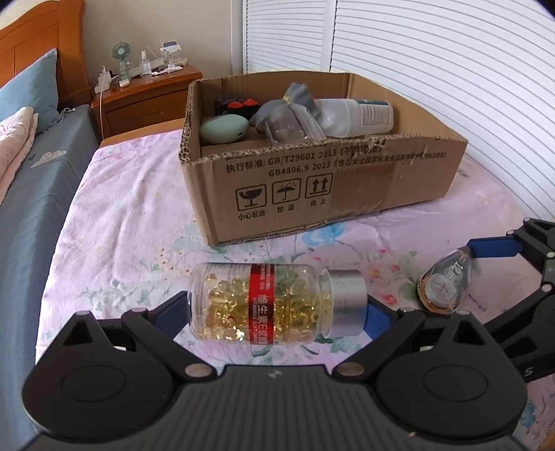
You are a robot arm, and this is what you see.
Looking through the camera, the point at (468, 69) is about 32 centimetres away.
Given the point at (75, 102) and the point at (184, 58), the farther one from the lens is the point at (184, 58).
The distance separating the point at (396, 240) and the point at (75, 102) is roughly 126 centimetres.
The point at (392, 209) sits 23 centimetres from the camera.
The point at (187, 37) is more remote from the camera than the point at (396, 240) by 80 centimetres.
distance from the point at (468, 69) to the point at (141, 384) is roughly 61 centimetres
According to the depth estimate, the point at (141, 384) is 5 centimetres from the camera.
